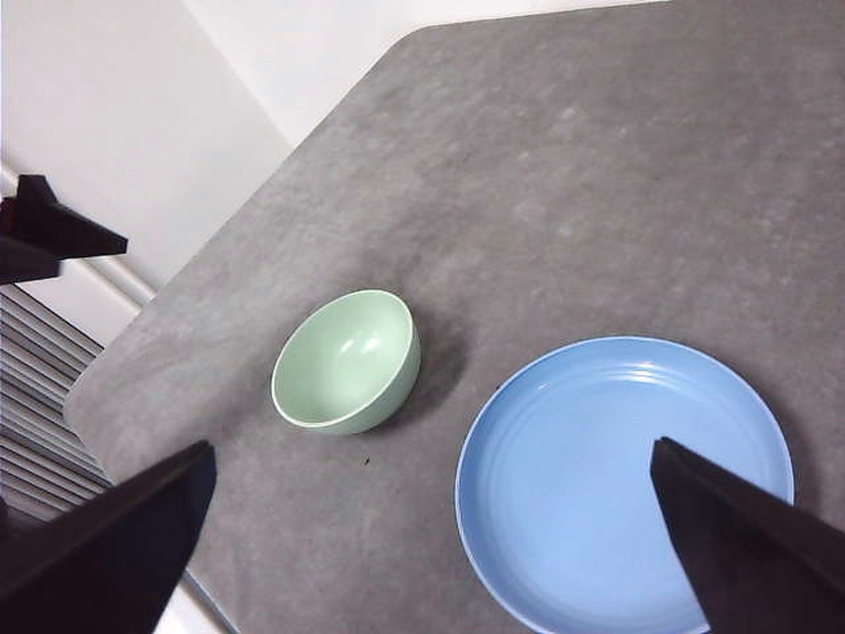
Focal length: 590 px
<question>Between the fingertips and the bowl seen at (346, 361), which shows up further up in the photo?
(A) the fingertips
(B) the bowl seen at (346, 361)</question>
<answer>(B) the bowl seen at (346, 361)</answer>
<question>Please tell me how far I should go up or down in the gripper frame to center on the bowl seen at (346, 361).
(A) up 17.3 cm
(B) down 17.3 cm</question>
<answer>(B) down 17.3 cm</answer>
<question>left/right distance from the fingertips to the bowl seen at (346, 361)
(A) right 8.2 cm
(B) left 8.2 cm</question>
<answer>(B) left 8.2 cm</answer>
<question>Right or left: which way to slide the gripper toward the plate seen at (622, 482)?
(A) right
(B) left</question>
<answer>(A) right</answer>
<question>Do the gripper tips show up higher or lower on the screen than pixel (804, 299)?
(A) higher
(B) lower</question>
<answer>(B) lower</answer>
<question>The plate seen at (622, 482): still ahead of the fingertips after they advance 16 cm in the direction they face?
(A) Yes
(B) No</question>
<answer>(A) Yes</answer>
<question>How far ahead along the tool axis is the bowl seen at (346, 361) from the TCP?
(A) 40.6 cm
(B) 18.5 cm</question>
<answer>(A) 40.6 cm</answer>
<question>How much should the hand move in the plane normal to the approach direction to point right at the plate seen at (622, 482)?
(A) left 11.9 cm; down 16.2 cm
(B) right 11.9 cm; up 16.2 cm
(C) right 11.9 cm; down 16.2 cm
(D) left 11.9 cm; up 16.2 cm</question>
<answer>(C) right 11.9 cm; down 16.2 cm</answer>
